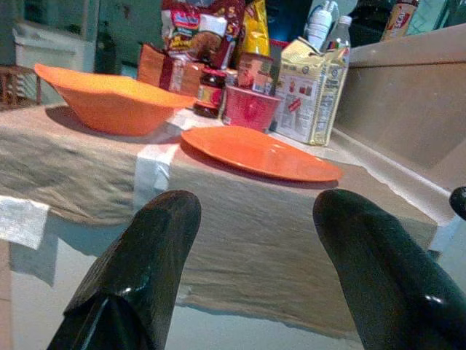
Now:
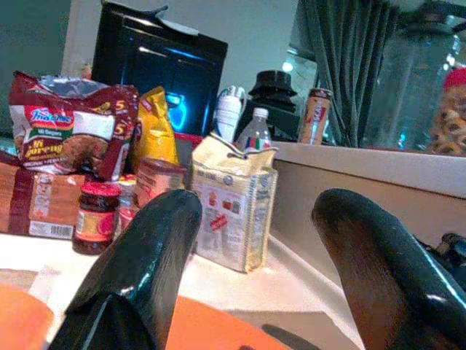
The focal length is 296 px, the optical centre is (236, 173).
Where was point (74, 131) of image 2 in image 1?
[200, 29]
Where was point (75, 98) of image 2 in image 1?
[201, 6]
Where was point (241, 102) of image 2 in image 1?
[332, 15]
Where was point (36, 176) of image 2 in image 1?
[174, 61]
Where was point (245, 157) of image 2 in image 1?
[322, 55]
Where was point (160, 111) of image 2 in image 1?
[260, 17]
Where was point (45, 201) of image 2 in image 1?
[179, 79]
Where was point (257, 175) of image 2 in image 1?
[328, 64]
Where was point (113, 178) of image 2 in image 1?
[222, 67]
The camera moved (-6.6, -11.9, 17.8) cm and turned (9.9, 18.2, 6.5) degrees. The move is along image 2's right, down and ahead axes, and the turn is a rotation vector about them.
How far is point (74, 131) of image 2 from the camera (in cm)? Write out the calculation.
In image 1: (200, 29)
Lens distortion: small
Without the rotation = (200, 29) rotated by (-9.9, -18.2, -6.5) degrees = (89, 88)
Shift in y = 88 - 131 = -43 px
Pixels from centre = 88 - 173 = -85 px
Depth = (focal length * move down - pixels from centre * move ahead) / shift = (296 * (-11.9) - (-85) * 17.8) / (-43) = (-3522.4 - (-1513)) / (-43) = -2009.4 / (-43) = 46.7 cm
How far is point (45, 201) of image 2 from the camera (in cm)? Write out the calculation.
In image 1: (179, 79)
Lens distortion: small
Without the rotation = (179, 79) rotated by (-9.9, -18.2, -6.5) degrees = (67, 138)
Shift in y = 138 - 201 = -63 px
Pixels from centre = 138 - 173 = -35 px
Depth = (focal length * move down - pixels from centre * move ahead) / shift = (296 * (-11.9) - (-35) * 17.8) / (-63) = (-3522.4 - (-623)) / (-63) = -2899.4 / (-63) = 46.0 cm
